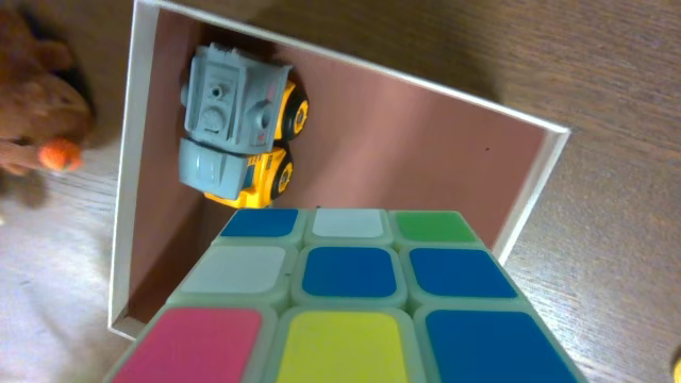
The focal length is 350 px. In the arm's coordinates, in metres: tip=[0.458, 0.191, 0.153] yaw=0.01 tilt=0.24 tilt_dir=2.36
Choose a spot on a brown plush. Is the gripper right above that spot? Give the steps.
Brown plush: at (46, 115)
Spot straight below the gripper: (376, 183)
Offset right in the image ≈ -0.225 m
Offset up in the image ≈ 0.047 m
Image right, in the arm's axes = (cos(yaw), sin(yaw)) = (cos(0.01), sin(0.01)) = (1.000, 0.010)
Image up, in the arm's axes = (-sin(yaw), cos(yaw)) = (-0.010, 1.000)
Move = offset right × image right + offset up × image up = -0.225 × (1.000, 0.010) + 0.047 × (-0.010, 1.000) = (-0.225, 0.045) m
Target = tip + move = (0.458, 0.191) + (-0.225, 0.045) = (0.233, 0.236) m
Length of the move = √((-0.225)² + 0.045²) = 0.229 m
Lined up (within 0.02 m)? 0.229 ≥ 0.02, so no
